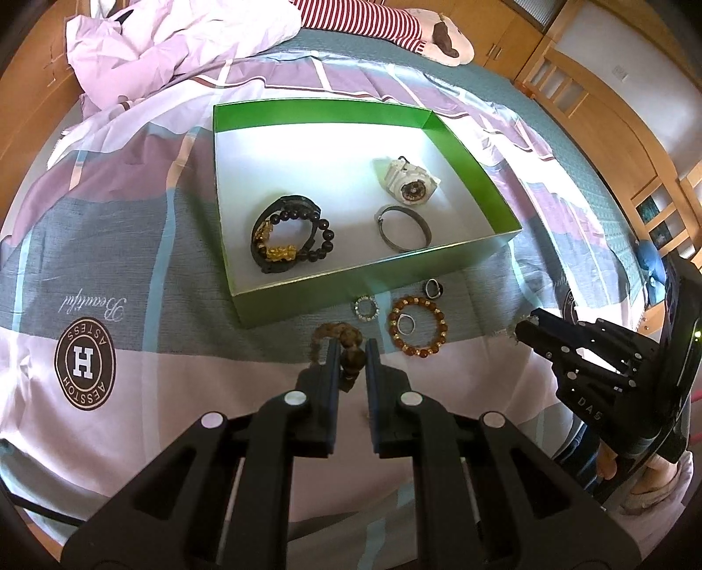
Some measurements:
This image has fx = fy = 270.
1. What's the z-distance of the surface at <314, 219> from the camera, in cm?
22.6cm from the camera.
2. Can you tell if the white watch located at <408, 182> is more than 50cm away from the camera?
No
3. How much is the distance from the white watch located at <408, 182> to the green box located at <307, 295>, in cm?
17.5cm
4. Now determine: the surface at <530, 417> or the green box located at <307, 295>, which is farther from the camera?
Probably the surface at <530, 417>.
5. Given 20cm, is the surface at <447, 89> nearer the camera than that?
No
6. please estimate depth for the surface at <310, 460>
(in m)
0.165m.
